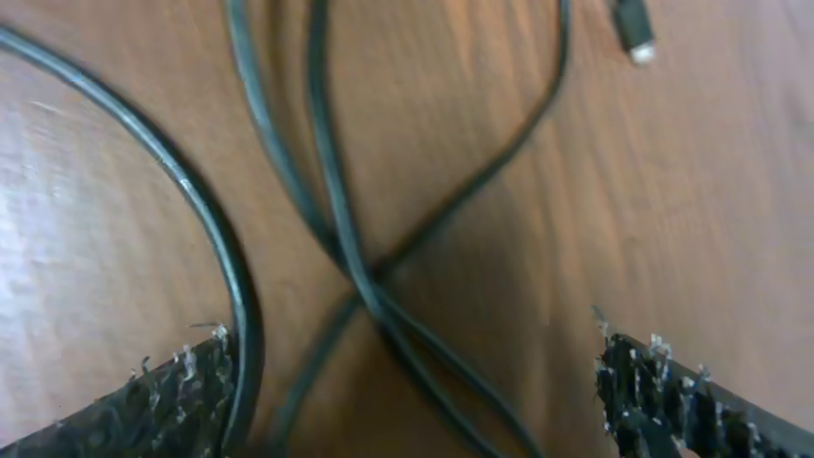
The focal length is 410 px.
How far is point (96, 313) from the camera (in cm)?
8.8
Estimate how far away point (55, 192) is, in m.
0.086
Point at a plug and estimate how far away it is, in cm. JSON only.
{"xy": [632, 36], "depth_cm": 18.1}
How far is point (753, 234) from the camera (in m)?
0.220
